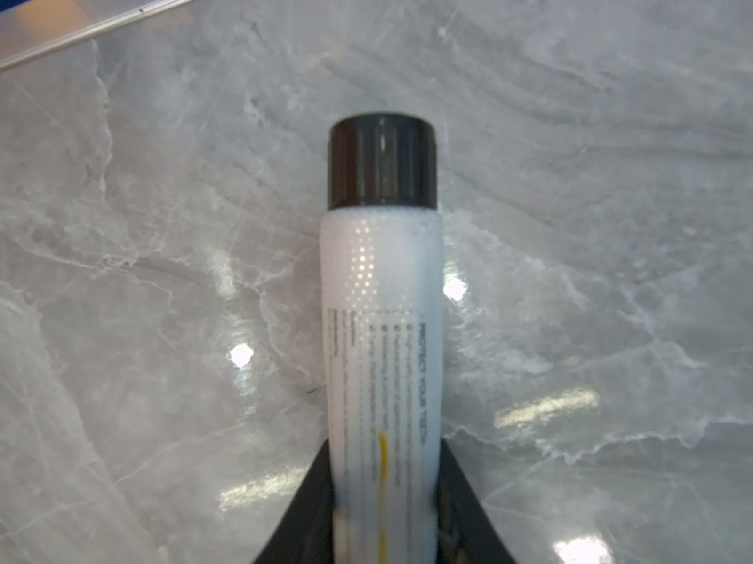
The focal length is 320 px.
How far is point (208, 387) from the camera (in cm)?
10.9
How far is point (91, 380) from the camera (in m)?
0.112
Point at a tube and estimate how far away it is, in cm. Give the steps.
Location: (380, 231)
Opposite edges: (324, 338), (442, 338)
Apparent size = 442 - 324 = 118 px
Physical size ~ 2.8 cm
Depth = focal length * physical size / apparent size = 320 * 2.8 / 118 = 7.6 cm
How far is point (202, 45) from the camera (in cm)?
11.3
